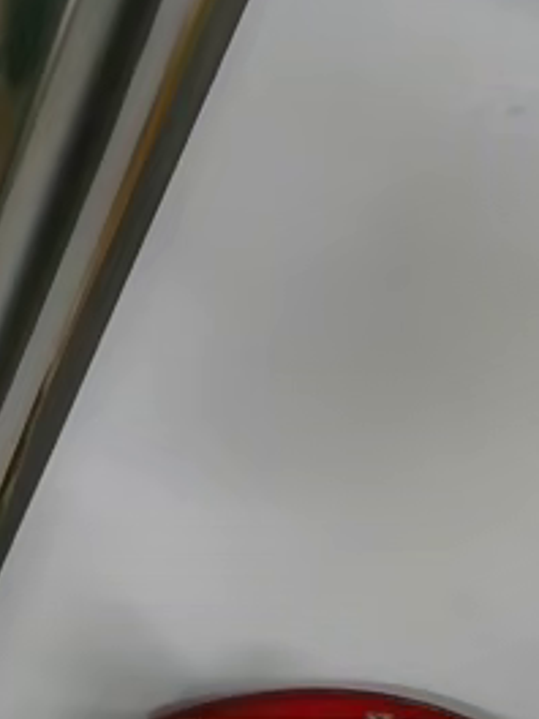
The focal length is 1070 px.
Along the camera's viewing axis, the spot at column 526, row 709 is 15.8 cm out.
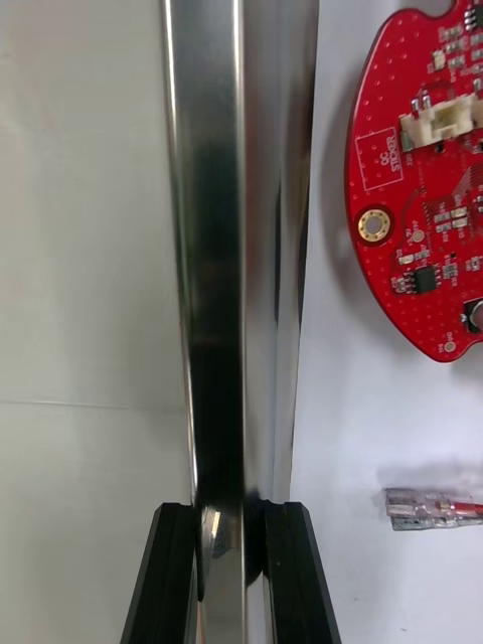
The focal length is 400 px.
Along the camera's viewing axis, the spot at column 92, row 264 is 18.5 cm out.
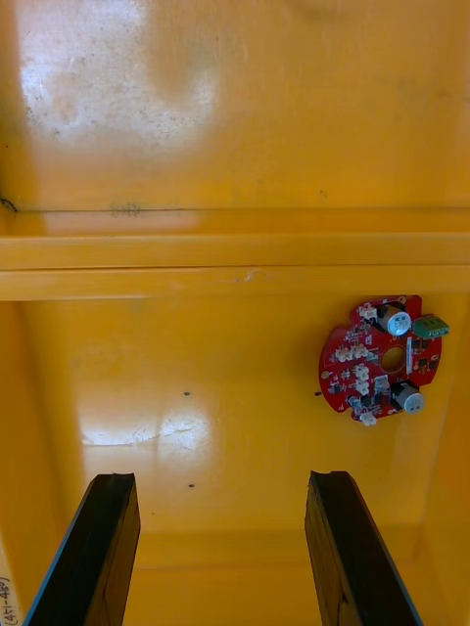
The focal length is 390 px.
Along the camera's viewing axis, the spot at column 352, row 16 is 20.3 cm out.
